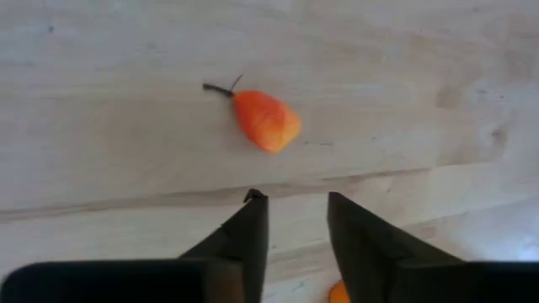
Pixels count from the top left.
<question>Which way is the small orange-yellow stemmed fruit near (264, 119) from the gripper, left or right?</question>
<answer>Left.</answer>
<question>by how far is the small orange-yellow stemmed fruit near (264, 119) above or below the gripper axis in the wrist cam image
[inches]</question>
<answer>Up: 1.1 in.</answer>
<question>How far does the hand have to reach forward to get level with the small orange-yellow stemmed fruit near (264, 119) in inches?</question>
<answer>1.0 in.</answer>
